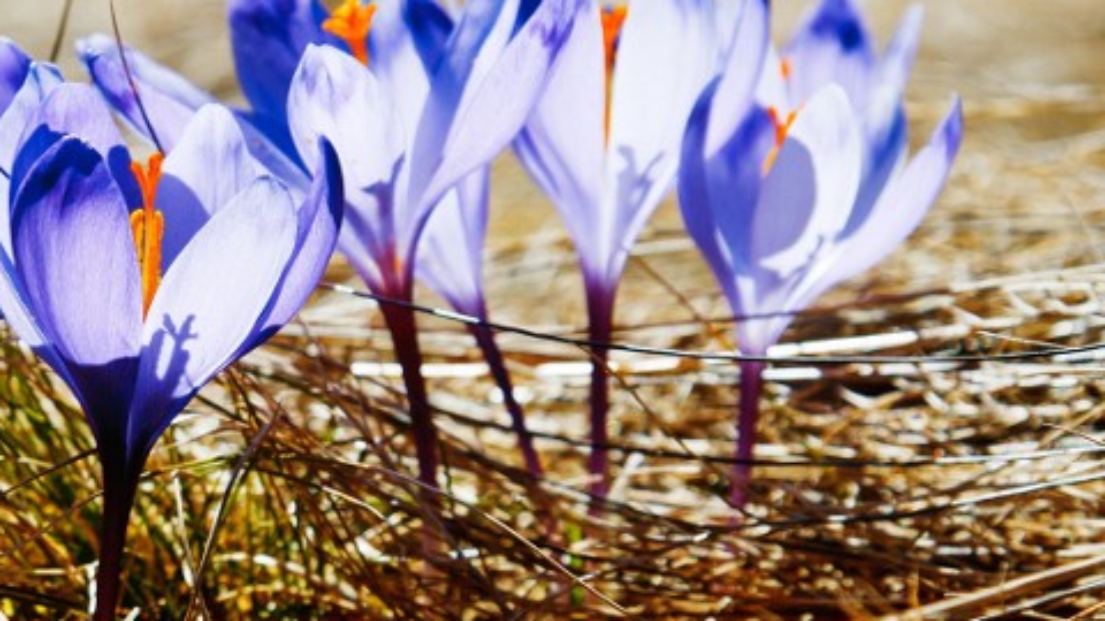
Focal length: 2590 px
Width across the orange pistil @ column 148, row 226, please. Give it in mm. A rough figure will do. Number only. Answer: 4
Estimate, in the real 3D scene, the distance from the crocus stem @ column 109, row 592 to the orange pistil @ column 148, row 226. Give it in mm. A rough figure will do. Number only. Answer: 47
